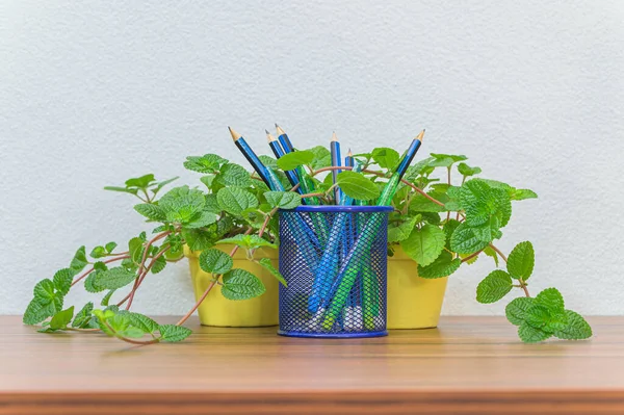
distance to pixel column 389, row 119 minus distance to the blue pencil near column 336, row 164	6.2 inches
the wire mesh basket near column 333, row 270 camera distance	33.9 inches
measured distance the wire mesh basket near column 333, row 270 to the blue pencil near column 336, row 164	3.9 inches
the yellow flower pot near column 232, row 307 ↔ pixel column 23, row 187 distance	10.1 inches
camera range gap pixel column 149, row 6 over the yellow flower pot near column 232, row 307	5.6 inches
